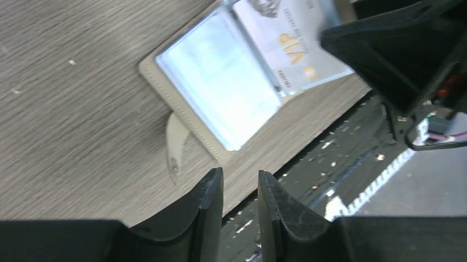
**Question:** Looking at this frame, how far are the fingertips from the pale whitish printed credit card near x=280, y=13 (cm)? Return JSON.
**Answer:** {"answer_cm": 12.3}

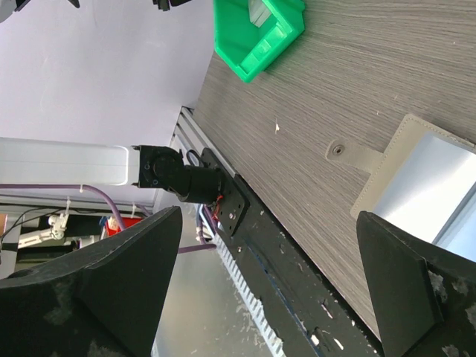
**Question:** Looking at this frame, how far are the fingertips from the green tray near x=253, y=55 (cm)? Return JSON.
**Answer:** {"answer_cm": 35.3}

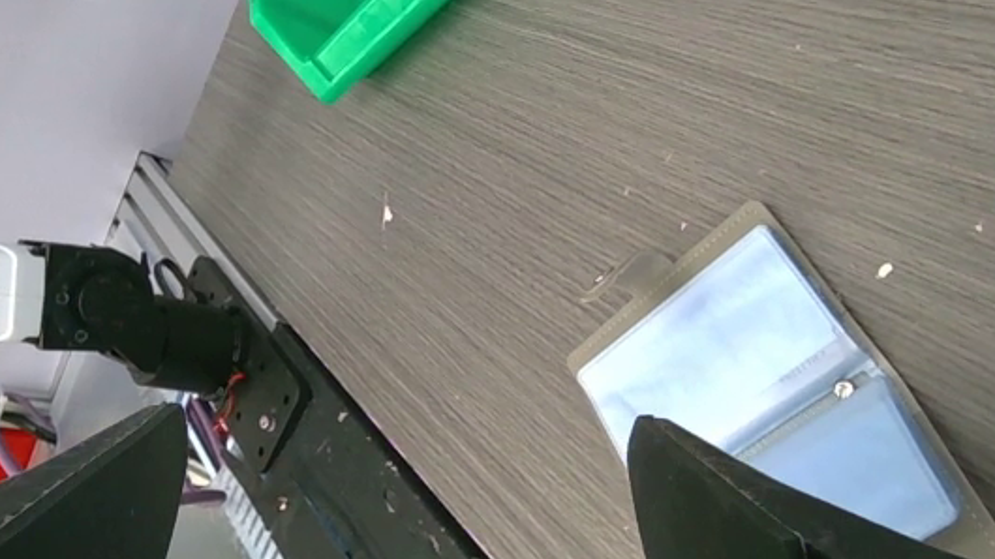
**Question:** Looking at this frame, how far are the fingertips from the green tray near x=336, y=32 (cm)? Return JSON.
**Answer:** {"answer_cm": 37.7}

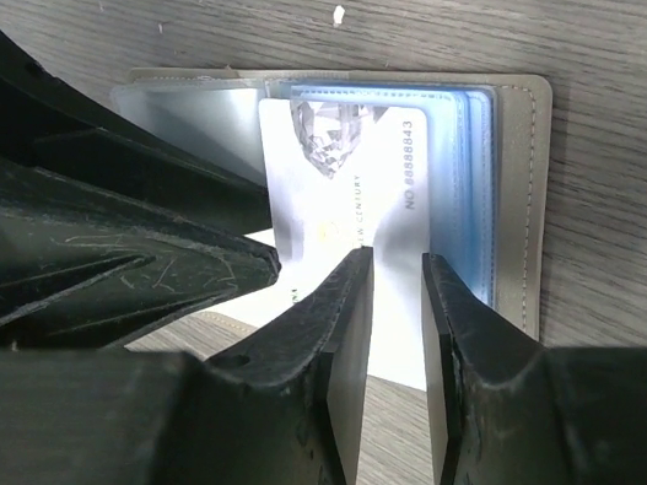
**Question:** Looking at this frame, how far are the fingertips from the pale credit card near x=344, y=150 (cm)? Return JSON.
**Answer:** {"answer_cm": 3.5}

